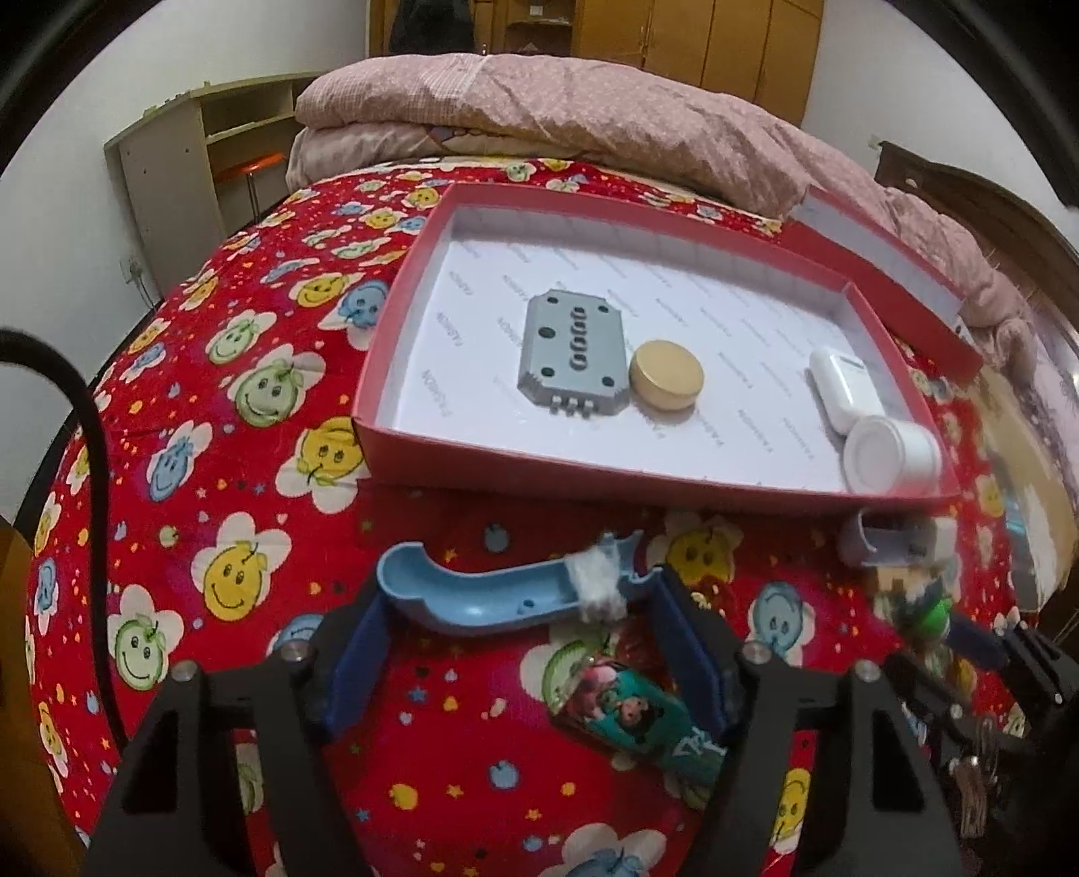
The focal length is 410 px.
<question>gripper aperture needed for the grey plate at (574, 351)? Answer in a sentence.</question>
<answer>Side to side, the width of the grey plate at (574, 351) is about 1.7in.</answer>
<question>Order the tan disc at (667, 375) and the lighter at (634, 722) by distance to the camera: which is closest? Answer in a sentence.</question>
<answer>Measured from the camera, the closer of the tan disc at (667, 375) and the lighter at (634, 722) is the lighter.</answer>
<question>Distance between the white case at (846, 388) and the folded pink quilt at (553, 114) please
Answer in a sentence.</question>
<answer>The distance from the white case at (846, 388) to the folded pink quilt at (553, 114) is 22.6in.</answer>
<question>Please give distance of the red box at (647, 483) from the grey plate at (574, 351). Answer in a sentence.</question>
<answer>The vector from the red box at (647, 483) to the grey plate at (574, 351) has a length of 2.8in.</answer>
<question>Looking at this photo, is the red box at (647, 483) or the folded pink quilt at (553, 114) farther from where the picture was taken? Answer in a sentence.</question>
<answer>Between the red box at (647, 483) and the folded pink quilt at (553, 114), the greater distance from the camera belongs to the folded pink quilt.</answer>
